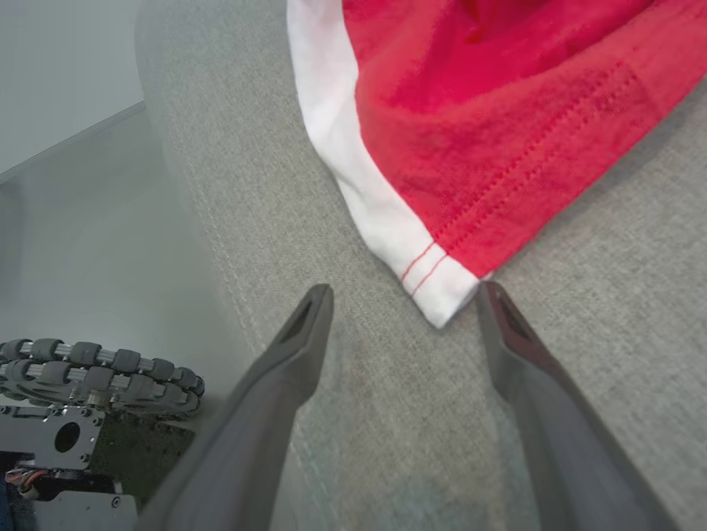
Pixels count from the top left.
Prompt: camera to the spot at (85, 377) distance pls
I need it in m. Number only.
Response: 0.276

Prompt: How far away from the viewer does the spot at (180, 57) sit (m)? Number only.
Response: 0.270

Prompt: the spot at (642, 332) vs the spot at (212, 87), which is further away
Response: spot at (212, 87)

